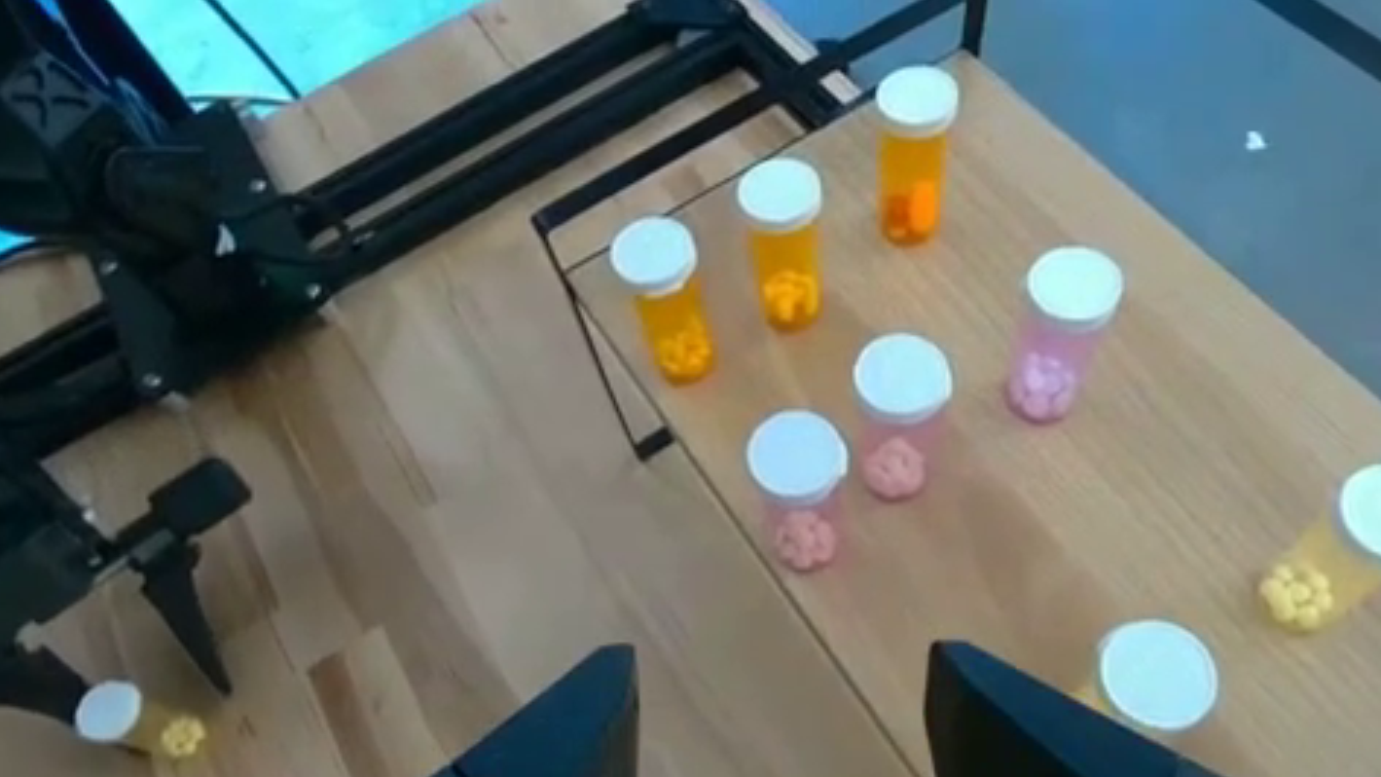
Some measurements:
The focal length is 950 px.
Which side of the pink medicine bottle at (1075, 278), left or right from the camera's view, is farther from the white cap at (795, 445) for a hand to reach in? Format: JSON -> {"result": "right"}
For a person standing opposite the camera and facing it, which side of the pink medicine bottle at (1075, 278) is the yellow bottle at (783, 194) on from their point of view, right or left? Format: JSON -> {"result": "right"}
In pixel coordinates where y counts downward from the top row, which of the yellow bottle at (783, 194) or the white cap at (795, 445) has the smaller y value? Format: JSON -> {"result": "the yellow bottle"}
